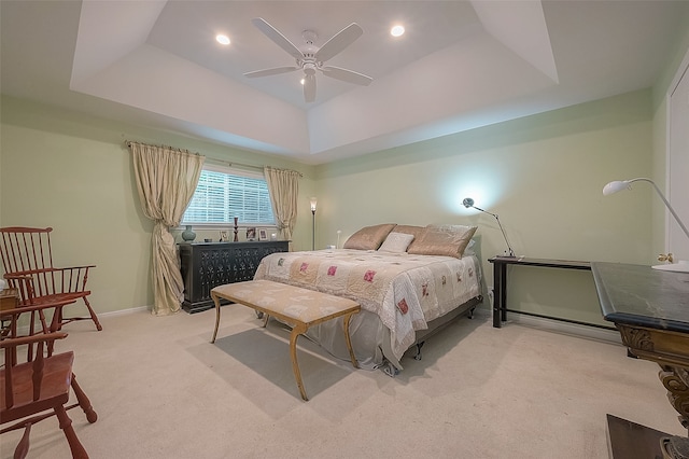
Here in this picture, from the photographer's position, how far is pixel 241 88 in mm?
3664

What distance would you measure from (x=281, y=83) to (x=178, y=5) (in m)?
1.39

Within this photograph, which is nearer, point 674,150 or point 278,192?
point 674,150

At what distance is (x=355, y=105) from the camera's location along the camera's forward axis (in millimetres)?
3883

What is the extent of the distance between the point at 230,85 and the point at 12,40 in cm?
188

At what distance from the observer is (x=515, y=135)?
3.39 meters

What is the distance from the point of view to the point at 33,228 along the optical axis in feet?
8.80

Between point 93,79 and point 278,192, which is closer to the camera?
point 93,79

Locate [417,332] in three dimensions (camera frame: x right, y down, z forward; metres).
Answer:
(0.61, 0.86, 2.27)

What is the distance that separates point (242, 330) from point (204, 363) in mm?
749

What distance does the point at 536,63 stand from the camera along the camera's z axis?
2.47 m

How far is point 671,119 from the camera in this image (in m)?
2.07

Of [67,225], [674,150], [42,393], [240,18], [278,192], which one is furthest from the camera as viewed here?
[278,192]

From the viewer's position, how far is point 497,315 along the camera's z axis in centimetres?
309

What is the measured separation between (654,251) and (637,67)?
1661mm

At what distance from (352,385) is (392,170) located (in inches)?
136

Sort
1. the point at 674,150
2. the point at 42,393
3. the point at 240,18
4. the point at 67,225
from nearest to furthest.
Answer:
the point at 42,393 < the point at 674,150 < the point at 240,18 < the point at 67,225

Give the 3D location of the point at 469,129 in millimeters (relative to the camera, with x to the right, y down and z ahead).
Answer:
(1732, -1375, 3738)

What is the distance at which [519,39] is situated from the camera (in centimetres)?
235

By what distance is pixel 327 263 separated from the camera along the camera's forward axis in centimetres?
267

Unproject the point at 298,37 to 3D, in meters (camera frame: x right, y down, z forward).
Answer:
(-0.46, -1.93, 2.72)

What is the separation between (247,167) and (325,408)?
4050mm

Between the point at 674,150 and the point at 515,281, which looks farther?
the point at 515,281
